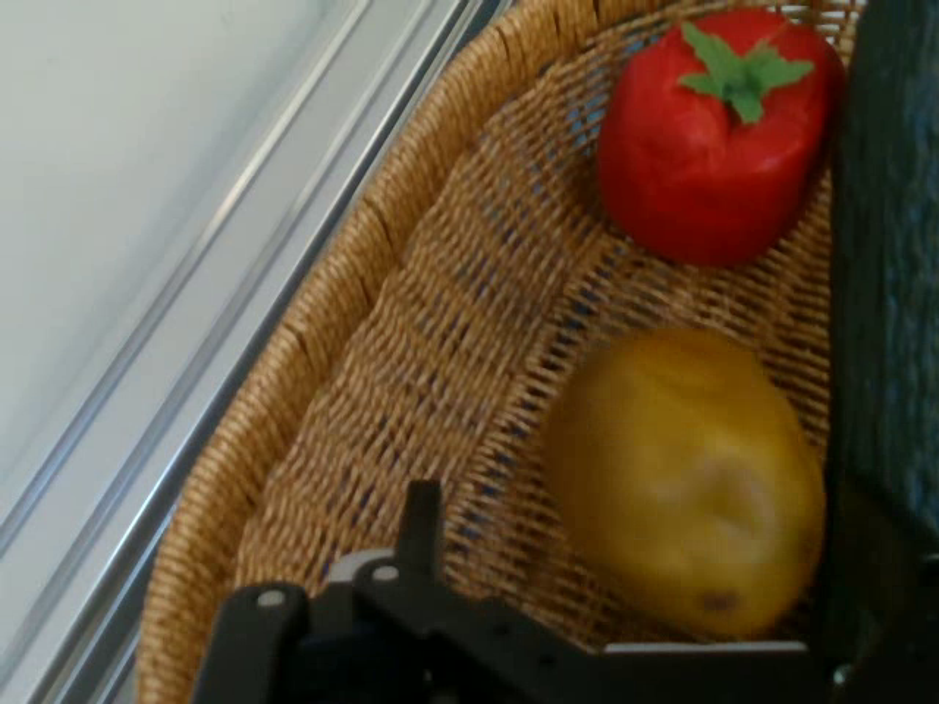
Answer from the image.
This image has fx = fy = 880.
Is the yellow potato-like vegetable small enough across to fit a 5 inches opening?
yes

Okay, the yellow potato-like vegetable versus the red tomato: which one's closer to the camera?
the yellow potato-like vegetable

